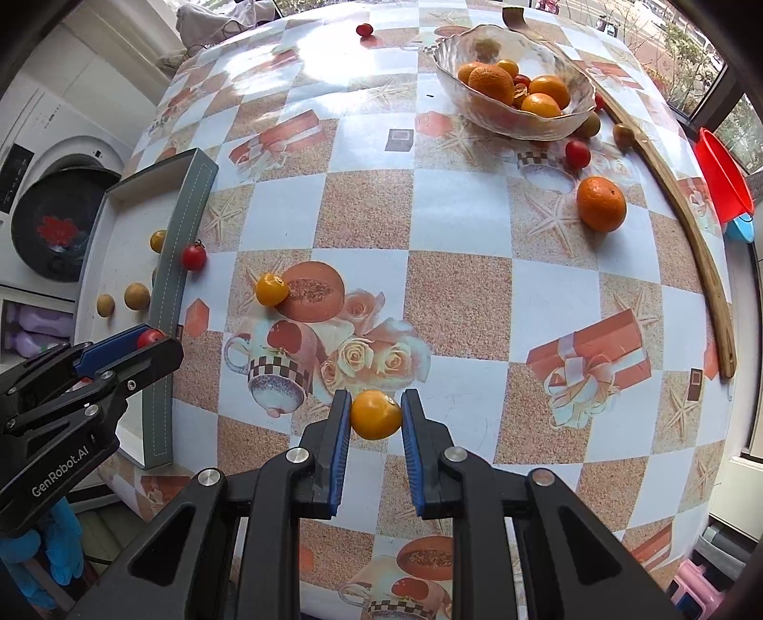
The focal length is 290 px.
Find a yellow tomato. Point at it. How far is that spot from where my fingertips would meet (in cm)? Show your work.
Where the fingertips would meet: pixel (376, 406), depth ≈ 12.9 cm
Yellow tomato: pixel (376, 414), depth ≈ 10.7 cm
Forward = object depth - fingertip depth = 10.7 - 12.9 = -2.2 cm
Right of the fingertips ≈ 0.0 cm
Down from the fingertips ≈ -0.3 cm
Total distance = sqrt(forward^2 + right^2 + down^2) = sqrt((-2.2)^2 + 0.0^2 + (-0.3)^2) = 2.2 cm
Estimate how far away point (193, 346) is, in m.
0.207
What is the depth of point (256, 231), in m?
0.206
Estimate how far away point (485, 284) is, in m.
0.168
